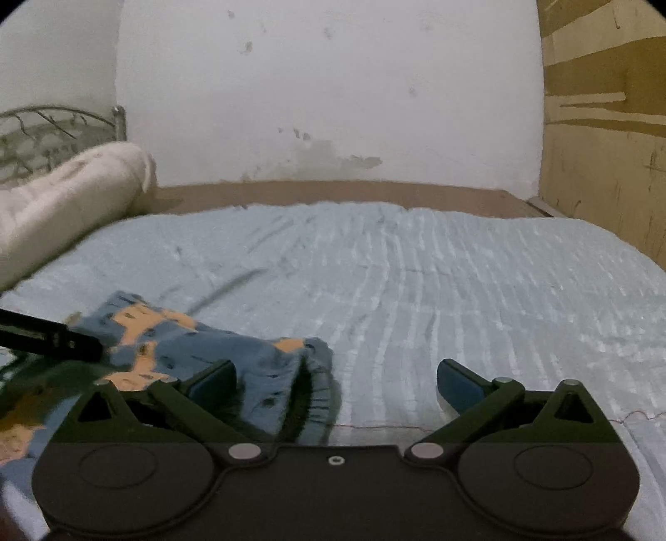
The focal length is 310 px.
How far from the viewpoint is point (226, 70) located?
119.1cm

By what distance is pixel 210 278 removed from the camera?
337mm

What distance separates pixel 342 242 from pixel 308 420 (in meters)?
0.283

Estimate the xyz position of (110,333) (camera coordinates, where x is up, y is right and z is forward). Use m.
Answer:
(-0.034, -0.167, 0.183)

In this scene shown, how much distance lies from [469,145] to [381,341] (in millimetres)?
1264

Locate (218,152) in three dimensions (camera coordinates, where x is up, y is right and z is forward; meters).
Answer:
(0.685, -0.610, 1.405)

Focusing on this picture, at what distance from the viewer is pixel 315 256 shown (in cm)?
37.5

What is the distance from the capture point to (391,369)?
0.196m

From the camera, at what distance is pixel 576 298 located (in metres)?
0.272

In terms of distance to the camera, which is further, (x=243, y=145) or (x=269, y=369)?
(x=243, y=145)

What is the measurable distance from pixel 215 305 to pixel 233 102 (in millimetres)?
1404

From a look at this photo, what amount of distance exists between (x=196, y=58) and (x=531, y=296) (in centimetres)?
176.0

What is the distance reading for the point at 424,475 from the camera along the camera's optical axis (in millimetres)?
48

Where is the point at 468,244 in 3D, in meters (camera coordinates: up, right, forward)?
(0.057, 0.177, 0.394)

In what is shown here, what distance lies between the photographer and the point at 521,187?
1182 mm

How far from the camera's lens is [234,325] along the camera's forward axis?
0.248 meters

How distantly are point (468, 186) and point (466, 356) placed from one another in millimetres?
1254

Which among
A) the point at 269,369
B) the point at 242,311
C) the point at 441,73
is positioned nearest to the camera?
the point at 269,369

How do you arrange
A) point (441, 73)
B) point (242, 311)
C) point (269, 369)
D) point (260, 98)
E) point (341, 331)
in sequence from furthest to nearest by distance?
point (260, 98) > point (441, 73) > point (242, 311) > point (341, 331) > point (269, 369)

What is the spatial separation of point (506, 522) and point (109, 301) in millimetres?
286

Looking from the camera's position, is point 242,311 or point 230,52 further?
point 230,52

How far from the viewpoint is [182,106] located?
4.293ft

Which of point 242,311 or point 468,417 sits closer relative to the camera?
point 468,417
